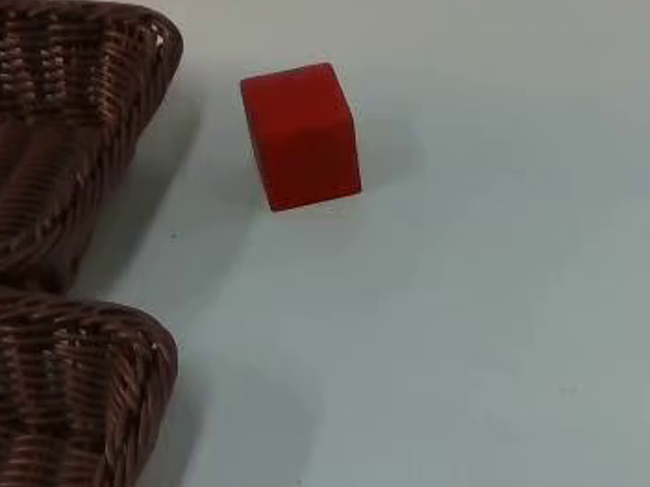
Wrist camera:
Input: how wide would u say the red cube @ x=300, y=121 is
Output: Probably around 5.0 cm.
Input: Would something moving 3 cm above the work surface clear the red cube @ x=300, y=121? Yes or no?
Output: No
